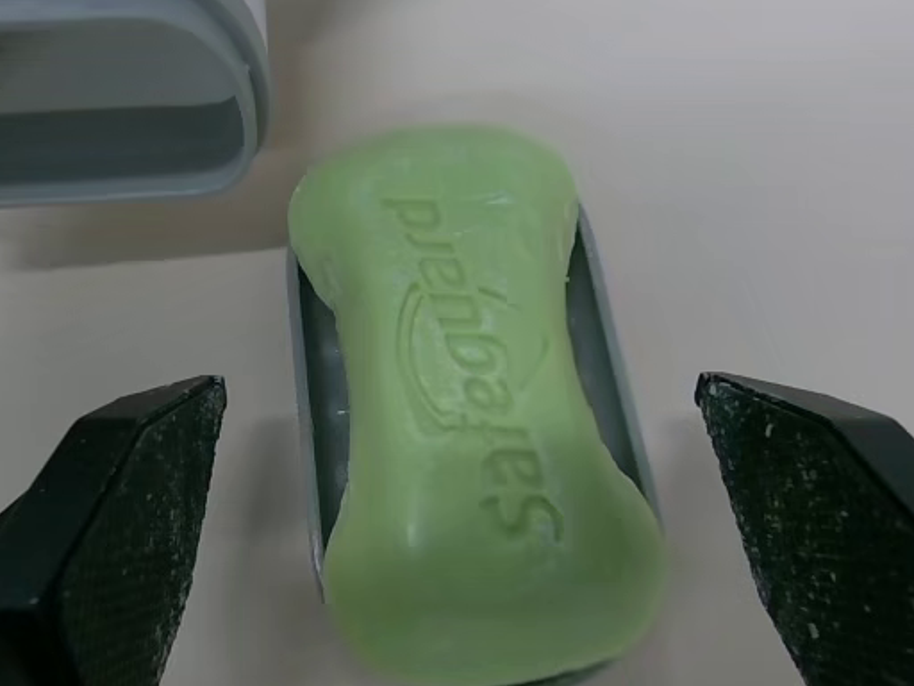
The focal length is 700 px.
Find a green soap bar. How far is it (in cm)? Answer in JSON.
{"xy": [493, 552], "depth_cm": 9.3}
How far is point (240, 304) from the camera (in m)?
0.140
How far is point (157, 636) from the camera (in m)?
0.075
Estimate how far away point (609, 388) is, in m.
0.127
